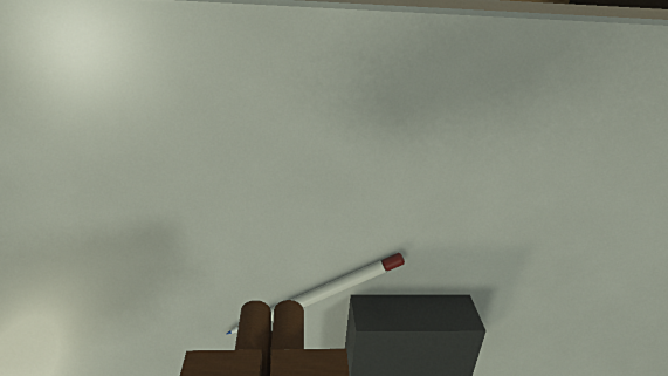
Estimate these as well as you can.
The block sideways from the fingers: how far?
A. right: 6.6 cm
B. left: 6.6 cm
A
What is the separation between the fingertips and the pen?
A. 12.4 cm
B. 4.9 cm
C. 7.8 cm
A
How much do the fingers need to go left or right to get in line with point (98, 94)?
A. left: 7.9 cm
B. right: 7.9 cm
A
Report the distance the block lies ahead of the fingertips along the gripper's heading.
A. 17.5 cm
B. 5.4 cm
C. 7.9 cm
D. 11.8 cm
C
